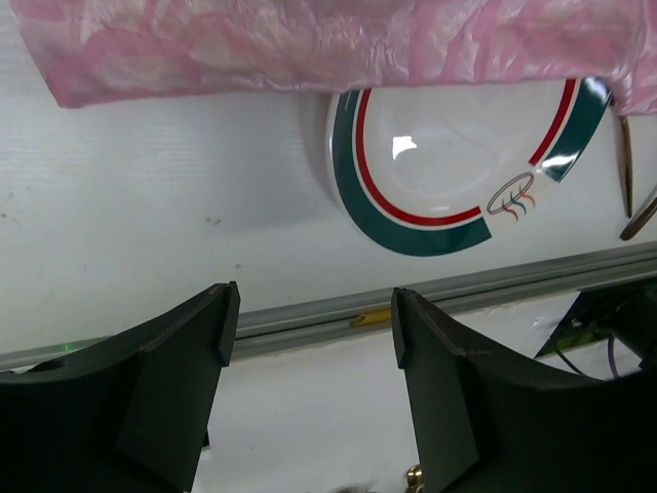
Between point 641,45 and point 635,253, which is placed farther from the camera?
point 635,253

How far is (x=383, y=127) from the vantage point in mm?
246

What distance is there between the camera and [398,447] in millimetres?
545

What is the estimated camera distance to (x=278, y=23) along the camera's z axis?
0.184 meters

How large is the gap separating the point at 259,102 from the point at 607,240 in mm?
393

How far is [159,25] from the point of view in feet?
0.549

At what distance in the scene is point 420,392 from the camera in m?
0.113

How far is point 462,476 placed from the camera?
0.078 meters

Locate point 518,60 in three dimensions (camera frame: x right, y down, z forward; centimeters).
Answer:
(10.7, -10.7, 22.5)

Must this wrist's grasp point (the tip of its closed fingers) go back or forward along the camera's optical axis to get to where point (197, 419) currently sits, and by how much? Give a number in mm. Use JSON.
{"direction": "back", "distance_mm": 34}

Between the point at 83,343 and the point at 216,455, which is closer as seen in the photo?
the point at 83,343

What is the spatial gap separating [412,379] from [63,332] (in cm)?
23.5

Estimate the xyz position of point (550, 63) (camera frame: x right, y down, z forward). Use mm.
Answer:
(129, -108, 231)

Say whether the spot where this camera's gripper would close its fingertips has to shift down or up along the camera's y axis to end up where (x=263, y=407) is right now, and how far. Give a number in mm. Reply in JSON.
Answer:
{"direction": "down", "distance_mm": 129}

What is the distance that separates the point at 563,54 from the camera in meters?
0.232

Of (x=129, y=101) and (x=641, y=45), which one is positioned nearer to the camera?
(x=129, y=101)

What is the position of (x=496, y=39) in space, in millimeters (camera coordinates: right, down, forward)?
(92, -115, 218)

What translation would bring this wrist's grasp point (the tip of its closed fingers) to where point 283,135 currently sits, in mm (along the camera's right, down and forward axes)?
(-19, -82, 78)

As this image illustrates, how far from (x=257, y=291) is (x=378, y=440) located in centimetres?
32.0

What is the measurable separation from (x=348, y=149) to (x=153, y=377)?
0.579ft

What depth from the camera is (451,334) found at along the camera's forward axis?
0.097 m

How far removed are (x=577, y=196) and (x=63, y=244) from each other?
15.51 inches

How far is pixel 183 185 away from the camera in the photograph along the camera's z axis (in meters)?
0.225

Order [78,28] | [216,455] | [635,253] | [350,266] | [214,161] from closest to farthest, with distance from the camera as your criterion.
[78,28], [214,161], [350,266], [216,455], [635,253]

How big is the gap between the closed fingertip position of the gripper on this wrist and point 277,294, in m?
0.156

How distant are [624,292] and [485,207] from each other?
30.3 cm

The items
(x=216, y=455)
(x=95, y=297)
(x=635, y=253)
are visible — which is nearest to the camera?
(x=95, y=297)
